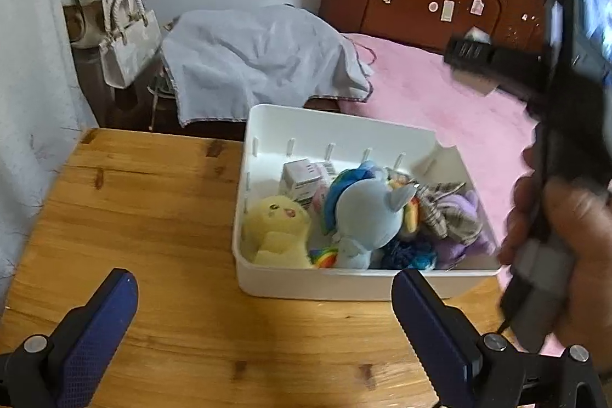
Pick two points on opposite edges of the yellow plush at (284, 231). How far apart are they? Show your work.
True size: about 7.4 cm
Edges: (242, 231), (308, 231)
Size in the image = 308 - 242 = 66 px
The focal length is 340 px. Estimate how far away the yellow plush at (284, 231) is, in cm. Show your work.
Depth = focal length * true size / size in the image = 340 * 7.4 / 66 = 38.1 cm
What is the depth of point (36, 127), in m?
0.567
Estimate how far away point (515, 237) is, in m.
0.147
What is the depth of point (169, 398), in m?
0.272
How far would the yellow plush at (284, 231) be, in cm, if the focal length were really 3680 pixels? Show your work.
Depth = focal length * true size / size in the image = 3680 * 7.4 / 66 = 412.6 cm
